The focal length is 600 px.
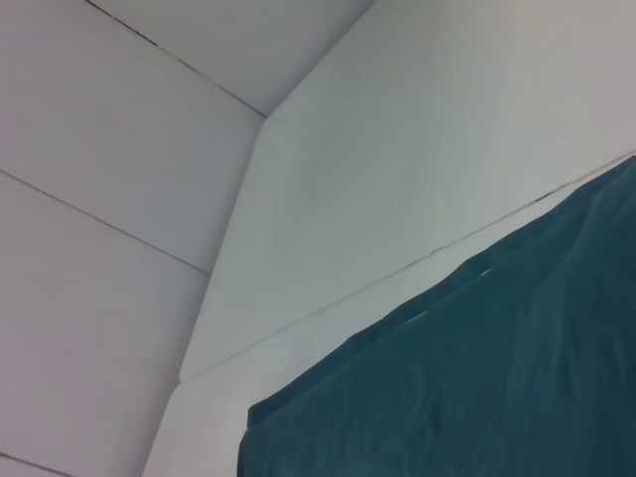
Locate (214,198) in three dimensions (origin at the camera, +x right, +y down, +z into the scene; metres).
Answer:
(-0.211, -0.083, 1.155)

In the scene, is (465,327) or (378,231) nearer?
(465,327)

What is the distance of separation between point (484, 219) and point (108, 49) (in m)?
0.89

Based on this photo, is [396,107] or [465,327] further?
[396,107]

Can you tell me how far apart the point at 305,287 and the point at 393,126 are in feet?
0.73

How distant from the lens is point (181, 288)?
1051 mm

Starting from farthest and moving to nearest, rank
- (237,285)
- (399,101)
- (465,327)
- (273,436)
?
(237,285) > (399,101) > (273,436) > (465,327)

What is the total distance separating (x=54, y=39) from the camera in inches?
42.13

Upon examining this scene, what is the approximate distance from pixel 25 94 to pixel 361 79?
1.854 feet

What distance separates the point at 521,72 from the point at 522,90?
26 millimetres

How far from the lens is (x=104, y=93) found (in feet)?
3.59

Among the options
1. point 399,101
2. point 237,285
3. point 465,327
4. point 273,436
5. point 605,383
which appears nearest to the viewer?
point 605,383

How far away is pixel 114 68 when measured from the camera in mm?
1118

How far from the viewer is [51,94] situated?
3.413 feet

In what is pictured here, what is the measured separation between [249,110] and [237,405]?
71.9cm

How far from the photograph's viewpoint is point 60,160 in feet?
3.33

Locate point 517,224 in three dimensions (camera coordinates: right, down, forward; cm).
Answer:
(14.5, -1.3, 45.5)

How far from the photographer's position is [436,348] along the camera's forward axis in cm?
46.2

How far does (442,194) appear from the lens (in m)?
0.56

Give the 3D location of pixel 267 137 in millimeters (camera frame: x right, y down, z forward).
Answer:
(-114, -209, 1212)

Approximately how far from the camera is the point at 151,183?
1.09m

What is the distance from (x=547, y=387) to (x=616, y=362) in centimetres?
4.6

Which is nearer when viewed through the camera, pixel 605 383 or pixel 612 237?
pixel 605 383
